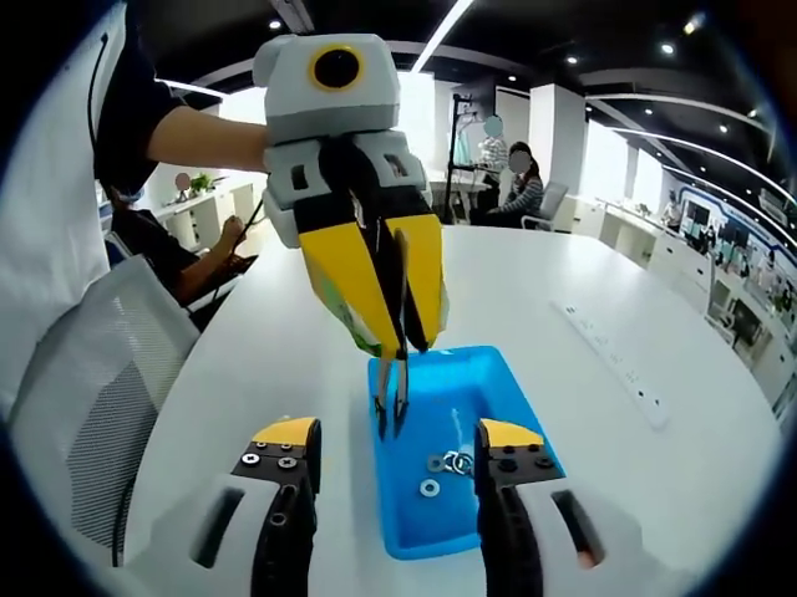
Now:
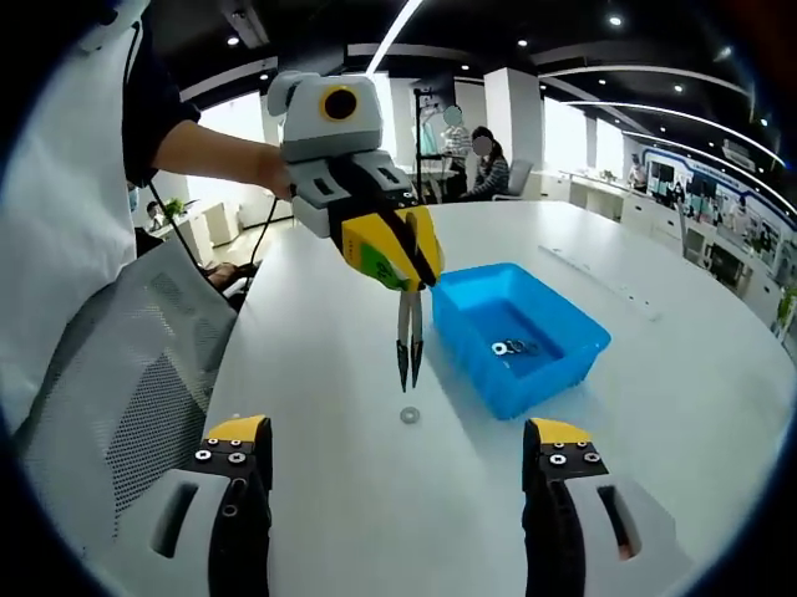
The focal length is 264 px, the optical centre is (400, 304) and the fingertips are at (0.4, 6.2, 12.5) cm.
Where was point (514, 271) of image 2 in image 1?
[493, 357]
